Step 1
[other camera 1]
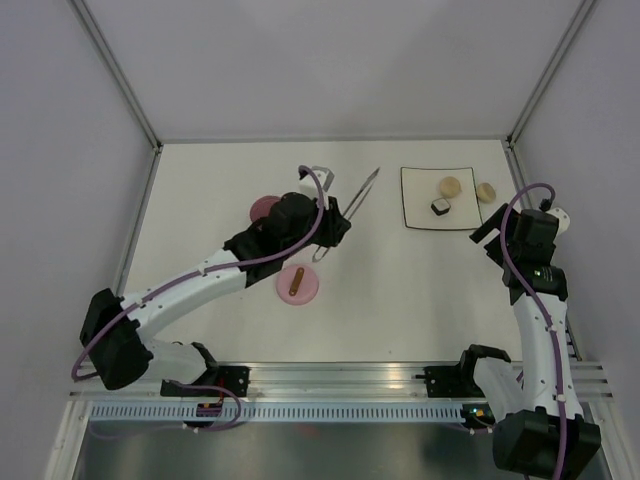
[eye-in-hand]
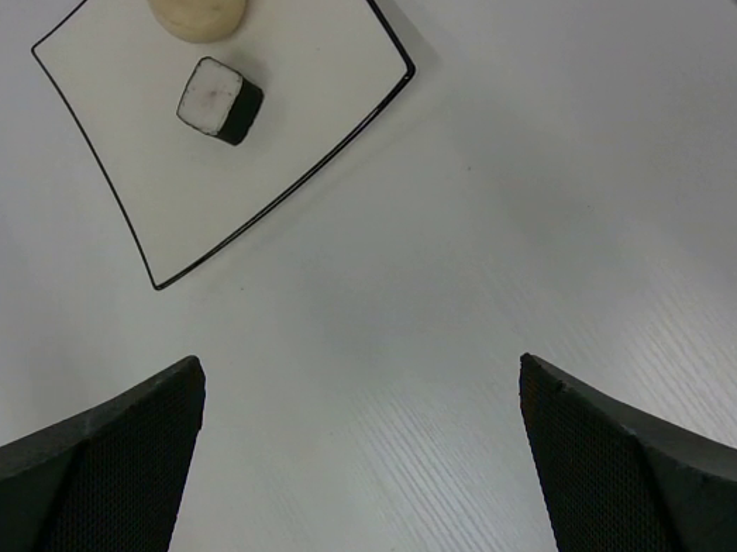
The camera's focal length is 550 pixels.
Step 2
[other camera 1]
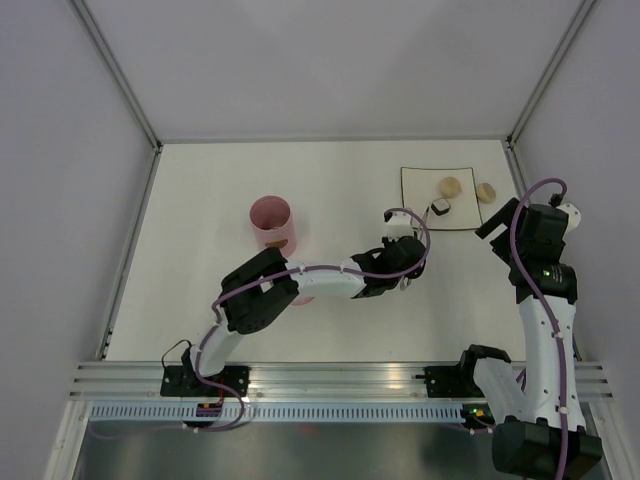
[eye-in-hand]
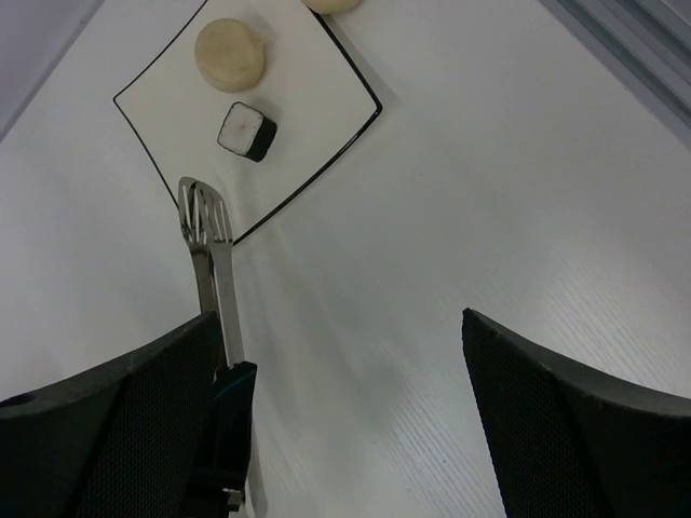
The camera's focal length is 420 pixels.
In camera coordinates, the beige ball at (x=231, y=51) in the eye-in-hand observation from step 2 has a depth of 35.8 cm.
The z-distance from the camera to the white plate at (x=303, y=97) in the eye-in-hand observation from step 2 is 37.0 cm.
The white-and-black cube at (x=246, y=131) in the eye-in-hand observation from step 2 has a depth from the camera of 36.5 cm.
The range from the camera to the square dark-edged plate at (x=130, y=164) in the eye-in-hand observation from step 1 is 39.0 cm.
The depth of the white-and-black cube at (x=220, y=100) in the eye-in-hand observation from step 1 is 33.1 cm.
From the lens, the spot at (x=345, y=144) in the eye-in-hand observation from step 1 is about 32.3 cm away.
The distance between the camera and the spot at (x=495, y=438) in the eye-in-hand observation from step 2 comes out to 11.6 cm.
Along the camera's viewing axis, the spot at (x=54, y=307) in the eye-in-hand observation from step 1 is 42.2 cm out.
